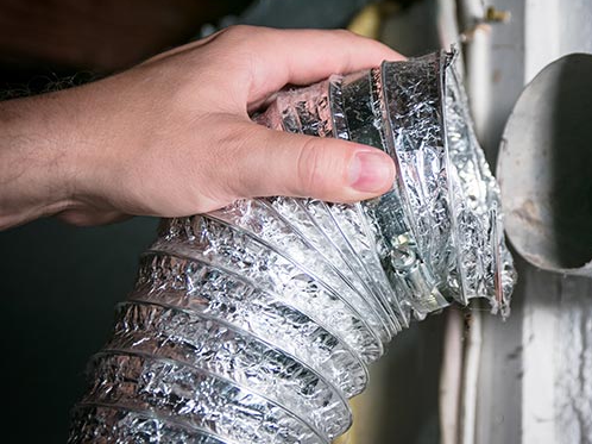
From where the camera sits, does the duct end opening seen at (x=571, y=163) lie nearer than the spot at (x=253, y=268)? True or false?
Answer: false
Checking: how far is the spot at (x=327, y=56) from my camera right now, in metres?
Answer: 0.520 m
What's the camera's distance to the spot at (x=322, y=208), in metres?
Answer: 0.443 m
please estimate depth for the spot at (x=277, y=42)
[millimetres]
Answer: 503 mm
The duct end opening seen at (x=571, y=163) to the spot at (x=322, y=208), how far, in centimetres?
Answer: 14.4 cm
